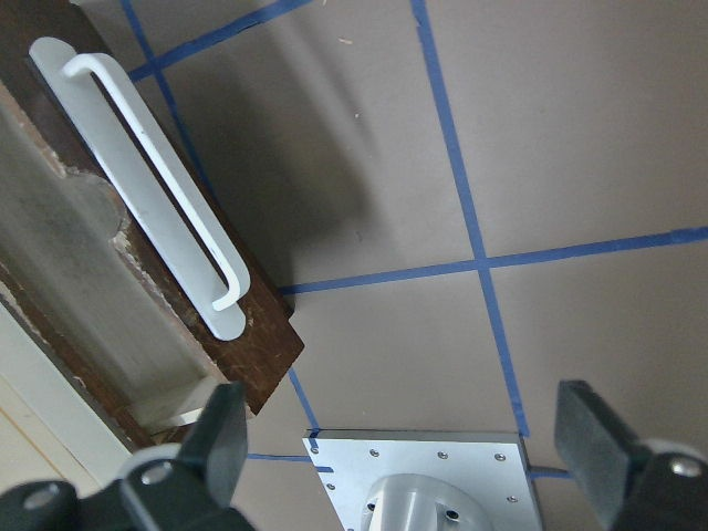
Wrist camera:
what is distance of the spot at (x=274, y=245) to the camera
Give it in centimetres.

48.4 cm.

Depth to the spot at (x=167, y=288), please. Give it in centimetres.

30.0 cm.

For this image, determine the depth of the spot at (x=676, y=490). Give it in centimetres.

9.2 cm.

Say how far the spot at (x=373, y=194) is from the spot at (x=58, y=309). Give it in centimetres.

24.6 cm.

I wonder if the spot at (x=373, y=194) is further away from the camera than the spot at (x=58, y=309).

Yep.

